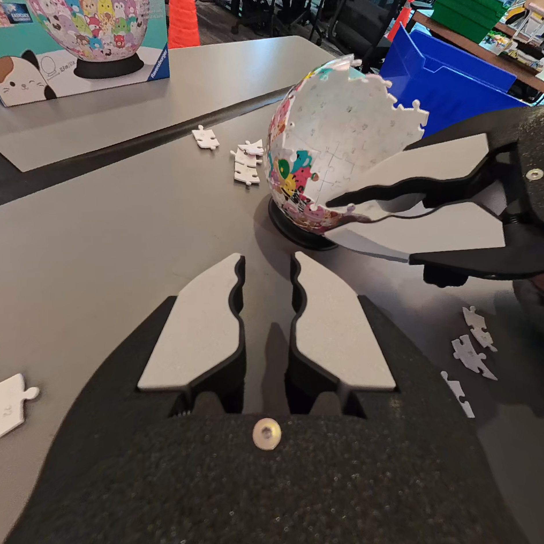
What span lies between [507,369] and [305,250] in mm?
219

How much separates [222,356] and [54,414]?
123 mm

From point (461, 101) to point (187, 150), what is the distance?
0.431m

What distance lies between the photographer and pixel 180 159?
0.246 m

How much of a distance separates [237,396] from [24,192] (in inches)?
8.83

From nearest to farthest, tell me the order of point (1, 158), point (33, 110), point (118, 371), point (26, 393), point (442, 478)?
point (442, 478)
point (118, 371)
point (26, 393)
point (1, 158)
point (33, 110)

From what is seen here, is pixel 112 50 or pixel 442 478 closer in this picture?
pixel 442 478

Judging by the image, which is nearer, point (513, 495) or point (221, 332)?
point (221, 332)

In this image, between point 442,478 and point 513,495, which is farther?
point 513,495

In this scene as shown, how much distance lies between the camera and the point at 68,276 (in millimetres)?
158

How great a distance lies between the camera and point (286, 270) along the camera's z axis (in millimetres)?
209

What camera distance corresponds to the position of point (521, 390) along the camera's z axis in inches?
8.26

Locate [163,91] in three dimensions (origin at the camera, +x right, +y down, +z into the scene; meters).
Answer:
(-0.141, -0.234, 0.302)

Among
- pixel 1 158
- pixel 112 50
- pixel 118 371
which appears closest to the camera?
pixel 118 371

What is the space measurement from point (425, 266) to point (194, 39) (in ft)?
6.464

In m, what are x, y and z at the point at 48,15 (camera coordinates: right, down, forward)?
(-0.195, -0.224, 0.203)

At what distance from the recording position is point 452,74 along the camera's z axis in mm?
345

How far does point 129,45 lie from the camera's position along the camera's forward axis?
0.862ft

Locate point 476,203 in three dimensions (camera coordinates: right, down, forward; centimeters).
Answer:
(10.8, -3.6, 12.4)

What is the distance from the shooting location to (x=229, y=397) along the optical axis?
0.481 feet

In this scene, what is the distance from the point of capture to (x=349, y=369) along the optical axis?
66mm

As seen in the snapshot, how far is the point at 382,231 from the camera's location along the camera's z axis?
14.1cm

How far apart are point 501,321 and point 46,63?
1.720 ft
